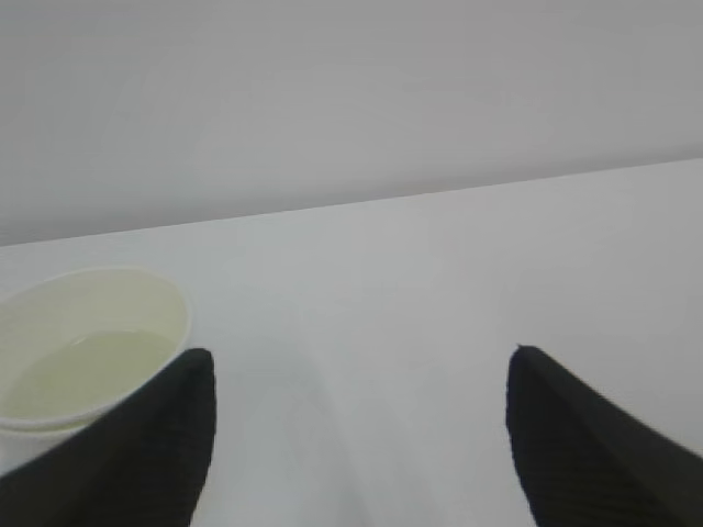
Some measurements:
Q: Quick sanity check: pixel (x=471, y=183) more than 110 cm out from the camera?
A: No.
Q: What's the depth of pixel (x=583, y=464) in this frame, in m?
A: 0.085 m.
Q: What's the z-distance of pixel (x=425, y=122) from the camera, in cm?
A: 42.8 cm.
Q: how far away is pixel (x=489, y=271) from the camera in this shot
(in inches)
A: 13.8 in.
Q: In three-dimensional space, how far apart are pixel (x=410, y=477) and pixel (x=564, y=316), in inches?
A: 5.6 in.
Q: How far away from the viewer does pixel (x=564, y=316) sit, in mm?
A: 313 mm.
